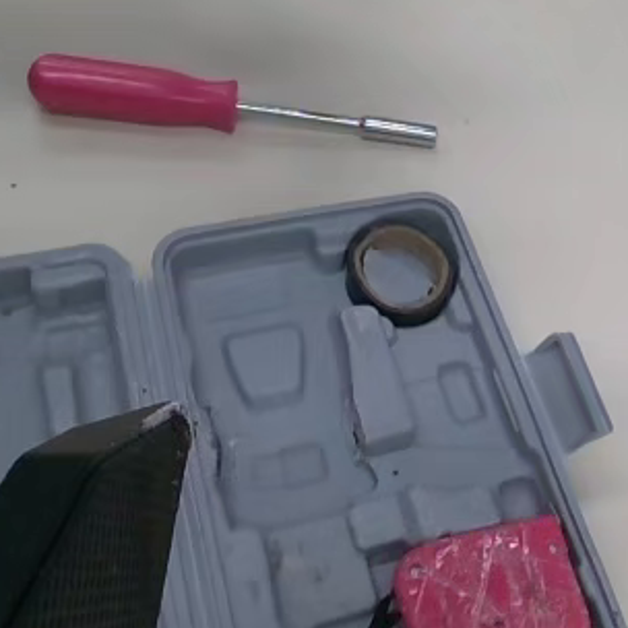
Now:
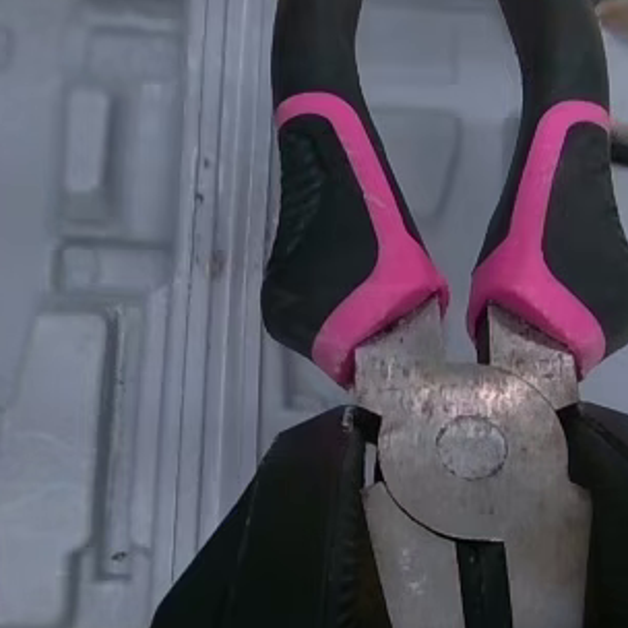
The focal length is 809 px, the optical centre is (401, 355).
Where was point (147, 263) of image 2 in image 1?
hidden
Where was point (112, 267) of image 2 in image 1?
hidden
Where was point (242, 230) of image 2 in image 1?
hidden
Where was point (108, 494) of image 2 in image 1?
hidden
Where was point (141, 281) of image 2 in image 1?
hidden
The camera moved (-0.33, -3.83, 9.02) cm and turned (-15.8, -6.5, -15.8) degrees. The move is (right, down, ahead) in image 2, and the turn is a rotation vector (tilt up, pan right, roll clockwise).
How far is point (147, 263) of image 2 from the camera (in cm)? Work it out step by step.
Same point in image 1: hidden, so can't triangulate
Estimated depth ≈ 17.4 cm
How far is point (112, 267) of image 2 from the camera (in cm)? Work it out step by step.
Same point in image 1: hidden, so can't triangulate
Estimated depth ≈ 17.2 cm
